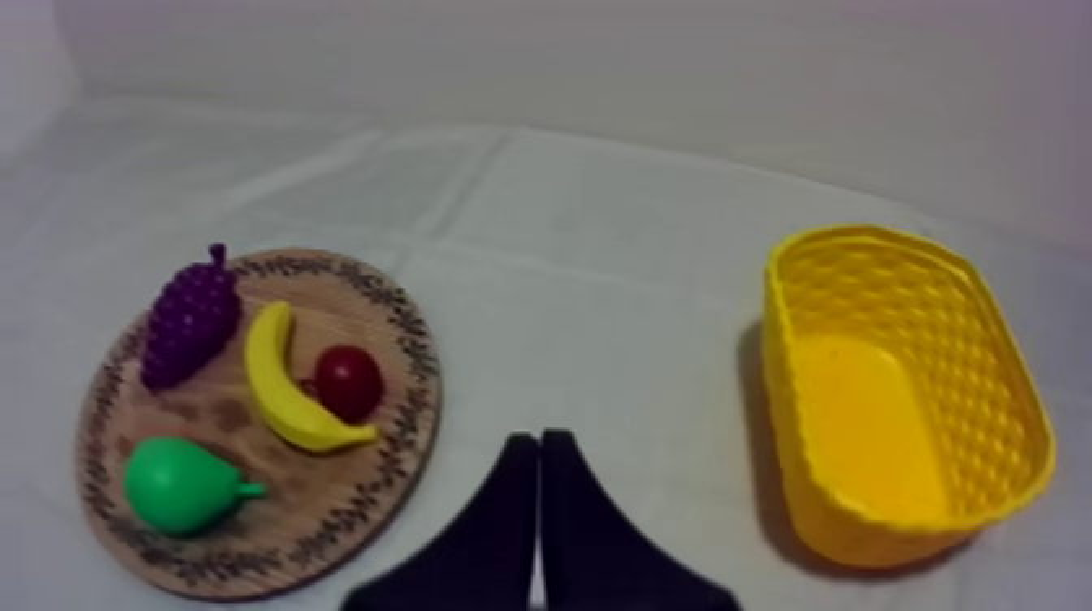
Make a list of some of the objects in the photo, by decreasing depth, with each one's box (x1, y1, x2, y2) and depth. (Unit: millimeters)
- purple toy grapes: [141, 244, 242, 393], 436 mm
- yellow plastic basket: [764, 226, 1055, 567], 428 mm
- red toy cherry: [314, 344, 385, 424], 403 mm
- yellow toy banana: [245, 301, 379, 452], 391 mm
- round wooden plate: [76, 249, 440, 600], 371 mm
- green toy pear: [125, 437, 265, 536], 333 mm

